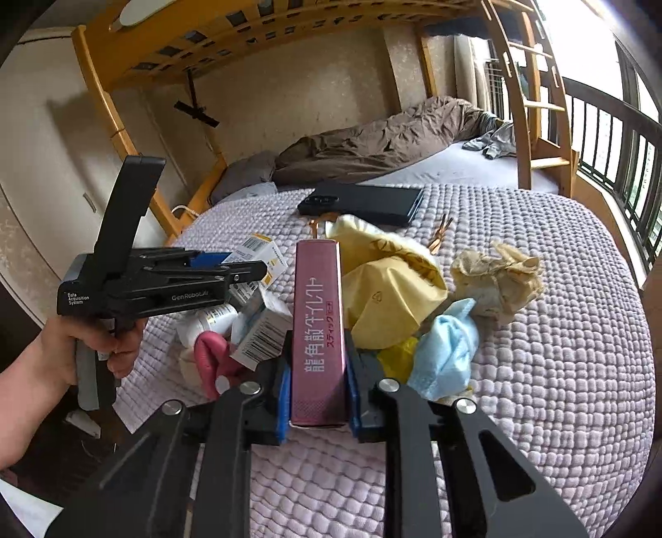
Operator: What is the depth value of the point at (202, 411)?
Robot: 7.1 centimetres from the camera.
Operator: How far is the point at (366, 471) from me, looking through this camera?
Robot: It's 12.0 centimetres away.
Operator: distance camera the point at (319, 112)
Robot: Approximately 207.7 centimetres.
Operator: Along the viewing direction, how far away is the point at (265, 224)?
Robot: Somewhere near 36.0 centimetres.
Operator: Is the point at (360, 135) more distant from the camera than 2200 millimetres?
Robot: No.
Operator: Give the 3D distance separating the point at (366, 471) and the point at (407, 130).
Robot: approx 194.4 centimetres
